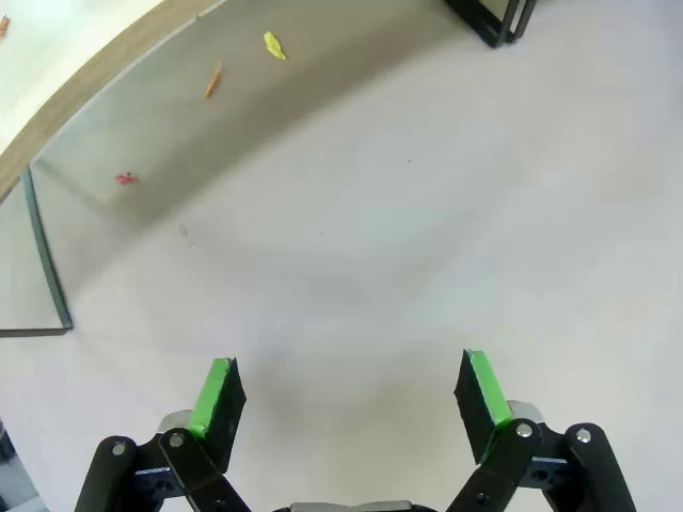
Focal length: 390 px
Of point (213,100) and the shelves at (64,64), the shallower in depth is the shelves at (64,64).
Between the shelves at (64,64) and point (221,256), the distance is 0.169 metres.
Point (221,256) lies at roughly 0.251 metres from the camera.
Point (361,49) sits 0.252 metres from the camera.
